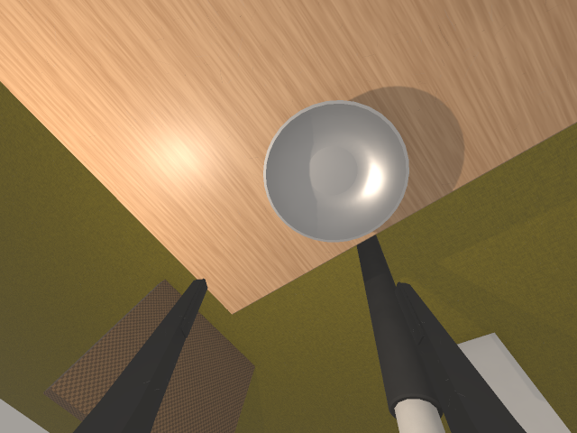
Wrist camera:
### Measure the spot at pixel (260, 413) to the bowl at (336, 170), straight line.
212 cm

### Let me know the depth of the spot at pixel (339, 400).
151 cm

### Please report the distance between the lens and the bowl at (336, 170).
29 cm

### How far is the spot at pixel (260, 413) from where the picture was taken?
173 cm

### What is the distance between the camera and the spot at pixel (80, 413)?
84 cm

